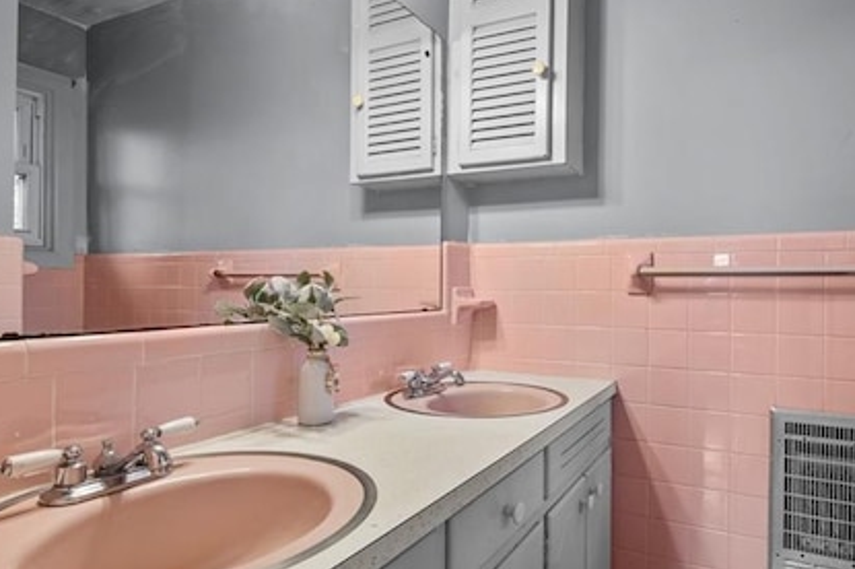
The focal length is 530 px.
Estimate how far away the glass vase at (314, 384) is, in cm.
105.1
